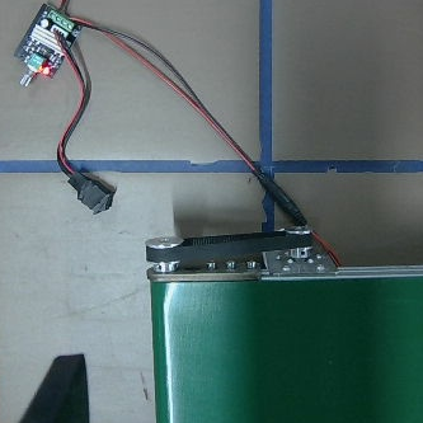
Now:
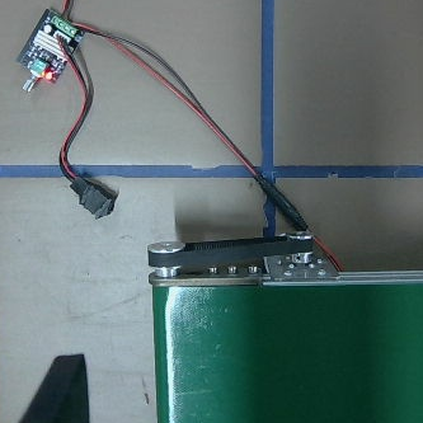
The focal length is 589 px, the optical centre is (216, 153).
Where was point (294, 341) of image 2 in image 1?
[293, 336]
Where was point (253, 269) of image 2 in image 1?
[251, 264]
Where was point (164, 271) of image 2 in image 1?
[162, 266]
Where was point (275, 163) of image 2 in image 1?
[273, 158]
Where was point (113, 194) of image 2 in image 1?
[111, 190]
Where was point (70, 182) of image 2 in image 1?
[68, 177]
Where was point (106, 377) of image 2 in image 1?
[105, 373]
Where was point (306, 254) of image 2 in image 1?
[305, 249]
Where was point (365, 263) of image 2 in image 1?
[364, 258]
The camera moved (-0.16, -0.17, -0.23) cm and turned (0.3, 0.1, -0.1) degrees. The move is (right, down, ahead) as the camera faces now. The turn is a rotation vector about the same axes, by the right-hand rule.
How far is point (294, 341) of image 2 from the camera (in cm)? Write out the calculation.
Match in image 1: (293, 336)
Lens distortion: small
Without the rotation = (293, 336) rotated by (-0.3, -0.1, 0.1) degrees = (292, 339)
Parallax in x = 292 - 294 = -2 px, too small to triangulate
Depth by eye ≈ 41.9 cm
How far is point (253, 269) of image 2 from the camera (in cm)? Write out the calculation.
Match in image 1: (251, 264)
Lens distortion: small
Without the rotation = (251, 264) rotated by (-0.3, -0.1, 0.1) degrees = (250, 267)
Parallax in x = 250 - 253 = -3 px, too small to triangulate
Depth by eye ≈ 42.9 cm
